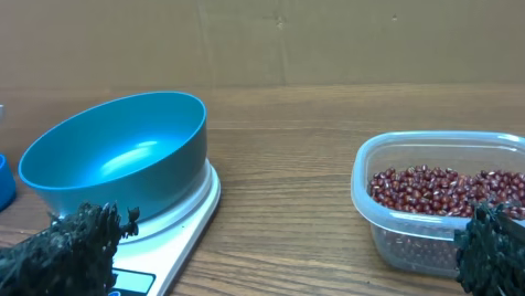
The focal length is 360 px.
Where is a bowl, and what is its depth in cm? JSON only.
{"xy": [122, 156], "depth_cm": 40.8}
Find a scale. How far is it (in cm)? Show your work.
Location: (151, 256)
Edges: (147, 220), (192, 250)
Size in the image = √((192 − 147)² + (250 − 220)²) = 54 px
True size ≈ 4.9 cm
Distance = focal length × true size / size in the image = 360 × 4.9 / 54 = 32.7 cm
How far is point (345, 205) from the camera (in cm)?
36.1
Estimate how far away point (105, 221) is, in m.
0.089
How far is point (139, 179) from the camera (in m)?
0.283
